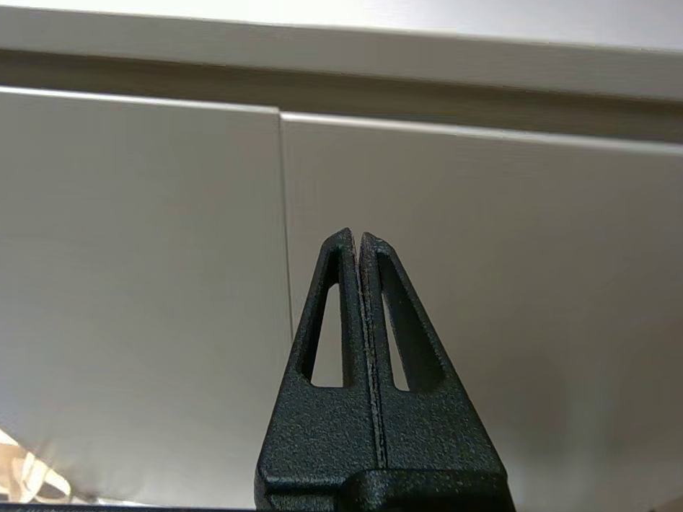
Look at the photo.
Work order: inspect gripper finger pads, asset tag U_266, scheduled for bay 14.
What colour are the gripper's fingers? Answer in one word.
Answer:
Black
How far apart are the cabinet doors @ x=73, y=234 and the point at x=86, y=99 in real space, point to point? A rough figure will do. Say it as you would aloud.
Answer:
One hundred twenty-six millimetres
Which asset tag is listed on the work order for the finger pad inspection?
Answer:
U_266
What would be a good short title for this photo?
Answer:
Gripper facing closed panels
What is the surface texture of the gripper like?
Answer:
Slightly rough and grainy
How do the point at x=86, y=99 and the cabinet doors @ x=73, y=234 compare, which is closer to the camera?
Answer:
The point at x=86, y=99
